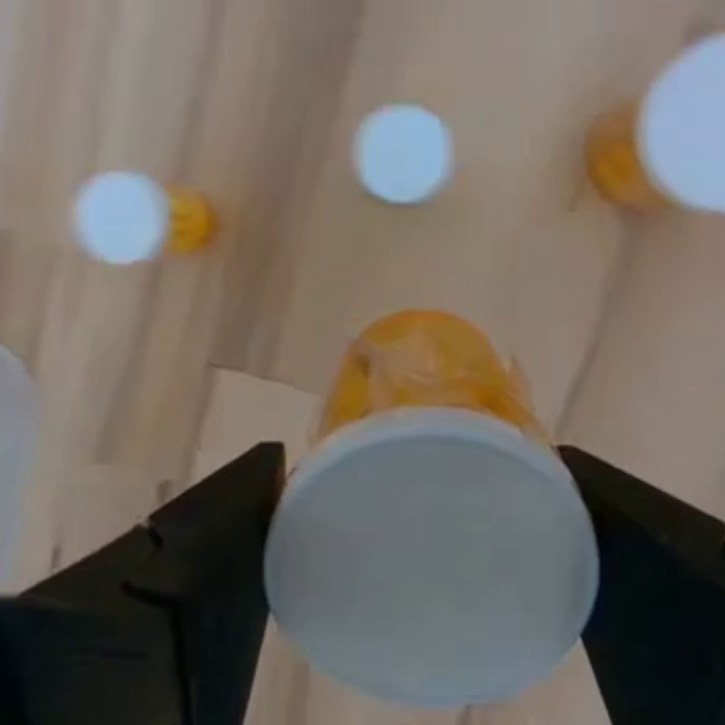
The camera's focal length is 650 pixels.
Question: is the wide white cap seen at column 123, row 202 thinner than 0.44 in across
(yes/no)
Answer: no

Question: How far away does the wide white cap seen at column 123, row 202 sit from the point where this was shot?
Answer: about 18.1 cm

